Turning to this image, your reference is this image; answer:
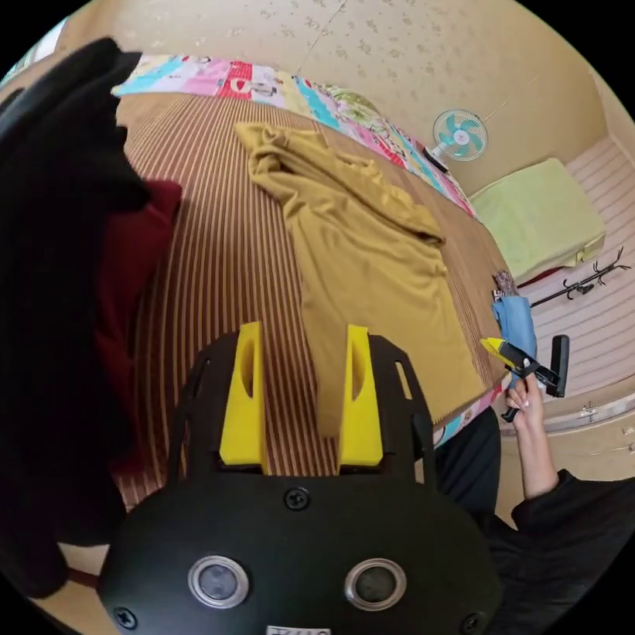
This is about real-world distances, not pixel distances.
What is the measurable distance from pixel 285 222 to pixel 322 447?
0.281 meters

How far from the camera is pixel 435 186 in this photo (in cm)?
82.8

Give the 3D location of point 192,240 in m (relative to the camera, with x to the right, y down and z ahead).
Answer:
(-0.141, -0.088, 0.216)

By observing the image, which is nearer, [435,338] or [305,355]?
[305,355]

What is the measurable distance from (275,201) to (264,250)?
0.100 meters

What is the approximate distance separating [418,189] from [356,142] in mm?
267

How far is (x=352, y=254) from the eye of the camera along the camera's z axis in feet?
1.024

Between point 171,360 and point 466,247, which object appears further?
point 466,247

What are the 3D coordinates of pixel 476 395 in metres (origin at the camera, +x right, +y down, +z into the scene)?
(0.327, 0.155, 0.363)

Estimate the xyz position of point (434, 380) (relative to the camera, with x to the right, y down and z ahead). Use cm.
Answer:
(18.5, 9.6, 30.8)

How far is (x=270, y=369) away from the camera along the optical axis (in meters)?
0.203

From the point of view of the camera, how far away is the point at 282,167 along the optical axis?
328 mm

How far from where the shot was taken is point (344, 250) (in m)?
0.308

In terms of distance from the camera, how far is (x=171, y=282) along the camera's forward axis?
0.620 ft

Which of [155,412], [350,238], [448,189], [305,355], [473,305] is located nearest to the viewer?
[155,412]

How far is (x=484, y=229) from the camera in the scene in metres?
1.033

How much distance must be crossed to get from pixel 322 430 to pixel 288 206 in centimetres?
29.2

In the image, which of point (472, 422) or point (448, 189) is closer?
point (472, 422)

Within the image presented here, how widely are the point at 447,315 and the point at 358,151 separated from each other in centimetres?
54.2

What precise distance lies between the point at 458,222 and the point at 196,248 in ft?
3.141

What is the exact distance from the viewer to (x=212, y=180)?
261mm

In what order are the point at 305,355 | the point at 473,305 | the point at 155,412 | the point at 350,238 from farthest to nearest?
1. the point at 473,305
2. the point at 350,238
3. the point at 305,355
4. the point at 155,412

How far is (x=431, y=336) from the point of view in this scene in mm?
343
